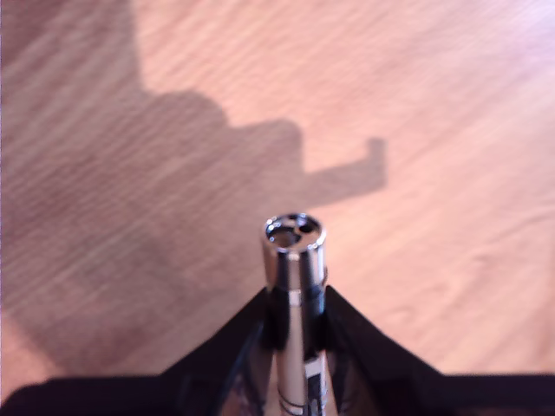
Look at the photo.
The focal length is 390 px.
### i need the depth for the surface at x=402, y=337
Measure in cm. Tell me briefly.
The depth of the surface at x=402, y=337 is 19.0 cm.

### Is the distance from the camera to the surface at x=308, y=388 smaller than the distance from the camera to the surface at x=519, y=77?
yes

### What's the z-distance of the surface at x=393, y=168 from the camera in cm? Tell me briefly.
Measured from the camera, the surface at x=393, y=168 is 16.4 cm away.

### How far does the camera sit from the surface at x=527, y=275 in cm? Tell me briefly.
In camera coordinates, the surface at x=527, y=275 has a depth of 21.0 cm.

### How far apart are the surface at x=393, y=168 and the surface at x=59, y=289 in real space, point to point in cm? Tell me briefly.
The surface at x=393, y=168 and the surface at x=59, y=289 are 13.2 cm apart.

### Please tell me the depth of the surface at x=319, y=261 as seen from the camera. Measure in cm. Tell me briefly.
The camera sees the surface at x=319, y=261 at a depth of 9.8 cm.

